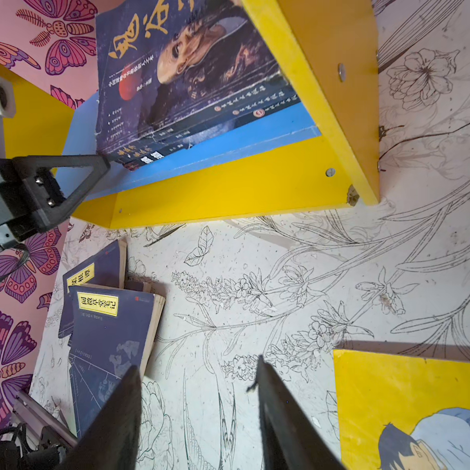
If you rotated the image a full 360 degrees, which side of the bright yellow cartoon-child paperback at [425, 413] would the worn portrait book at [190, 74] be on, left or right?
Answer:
left
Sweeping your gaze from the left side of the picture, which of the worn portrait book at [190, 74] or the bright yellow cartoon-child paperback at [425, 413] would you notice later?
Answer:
the bright yellow cartoon-child paperback
